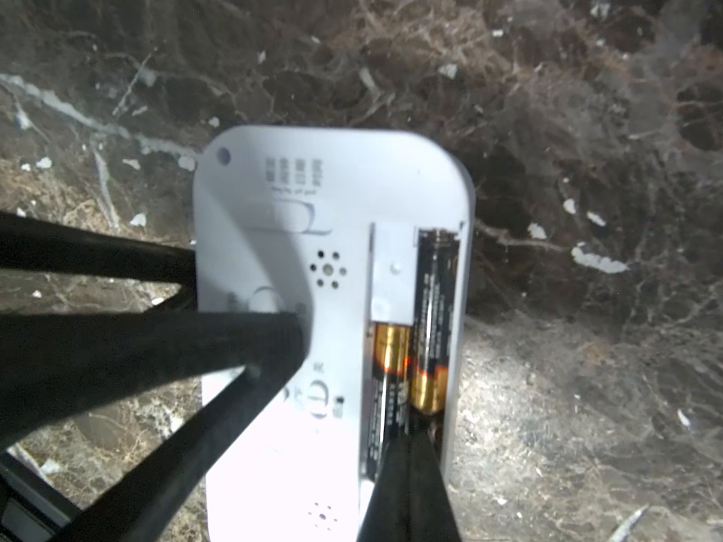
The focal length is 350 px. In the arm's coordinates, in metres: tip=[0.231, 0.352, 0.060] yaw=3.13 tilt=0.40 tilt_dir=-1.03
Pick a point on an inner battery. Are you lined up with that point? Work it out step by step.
Inner battery: at (390, 360)
Spot straight below the gripper: (431, 374)
Error right in the picture ≈ -0.004 m
Error up in the picture ≈ 0.024 m
Picture right, in the arm's axes = (cos(yaw), sin(yaw)) = (cos(3.13), sin(3.13)) = (-1.000, 0.012)
Picture up, in the arm's axes = (-sin(yaw), cos(yaw)) = (-0.012, -1.000)
Move = error right * picture right + error up * picture up = -0.004 * (-1.000, 0.012) + 0.024 * (-0.012, -1.000) = (0.004, -0.024) m
Target = tip + move = (0.231, 0.352) + (0.004, -0.024) = (0.235, 0.328) m
Length of the move = sqrt(0.004^2 + (-0.024)^2) = 0.024 m
Lined up (within 0.02 m)? 0.024 >= 0.02, so no
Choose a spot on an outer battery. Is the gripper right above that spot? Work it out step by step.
Outer battery: at (436, 300)
Spot straight below the gripper: (431, 374)
Error right in the picture ≈ 0.008 m
Error up in the picture ≈ 0.040 m
Picture right, in the arm's axes = (cos(yaw), sin(yaw)) = (cos(3.13), sin(3.13)) = (-1.000, 0.012)
Picture up, in the arm's axes = (-sin(yaw), cos(yaw)) = (-0.012, -1.000)
Move = error right * picture right + error up * picture up = 0.008 * (-1.000, 0.012) + 0.040 * (-0.012, -1.000) = (-0.008, -0.040) m
Target = tip + move = (0.231, 0.352) + (-0.008, -0.040) = (0.223, 0.312) m
Length of the move = sqrt((-0.008)^2 + (-0.040)^2) = 0.041 m
Lined up (within 0.02 m)? 0.041 >= 0.02, so no
